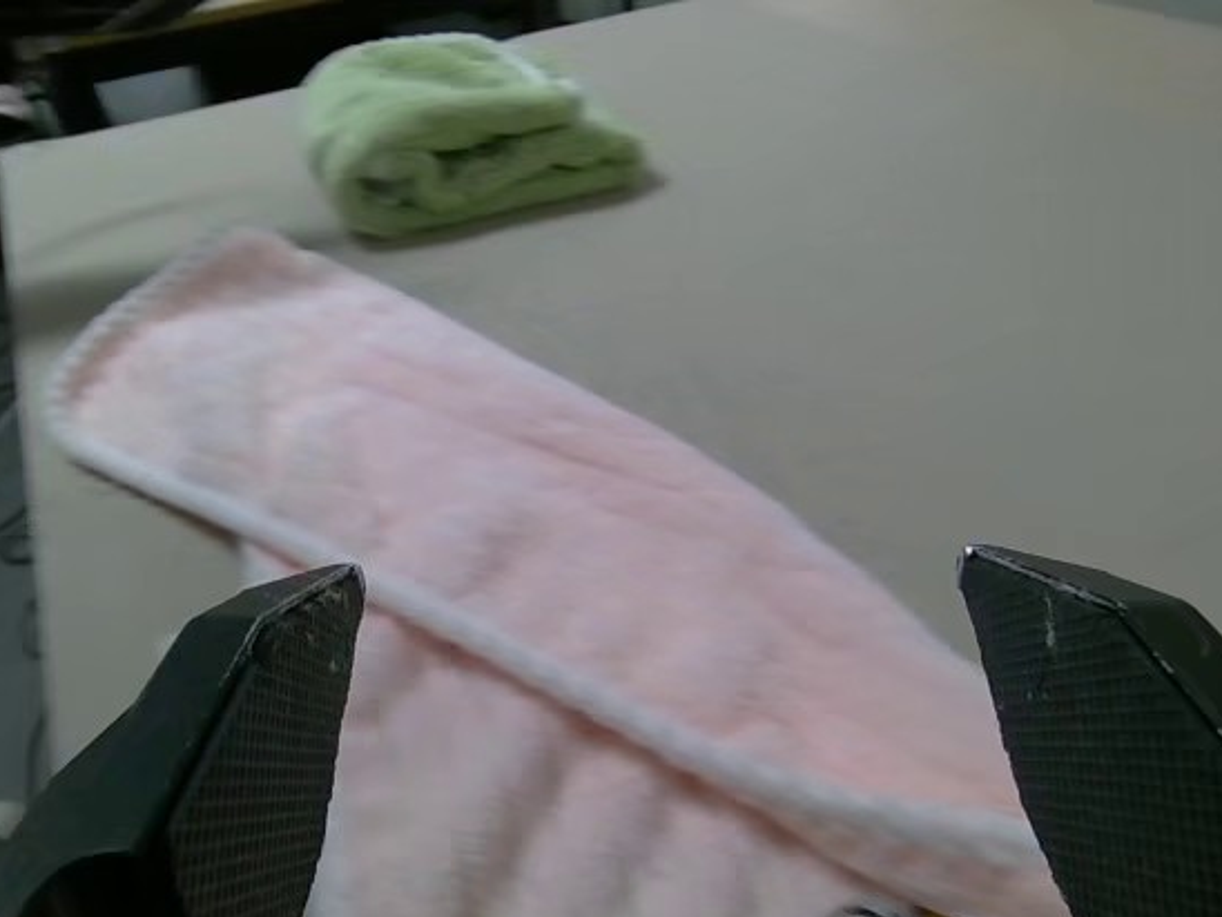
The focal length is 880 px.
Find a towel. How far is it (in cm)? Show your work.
Location: (442, 128)
Edges: (307, 155), (582, 96)
Size in the image = sqrt((582 - 307)^2 + (155 - 96)^2) = 281 px
Actual size: about 13.9 cm
Distance = focal length * actual size / size in the image = 880 * 13.9 / 281 = 43.5 cm
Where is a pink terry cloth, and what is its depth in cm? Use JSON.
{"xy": [674, 808], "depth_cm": 19.6}
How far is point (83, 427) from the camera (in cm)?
33.1
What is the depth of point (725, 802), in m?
0.20
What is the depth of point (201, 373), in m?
0.35
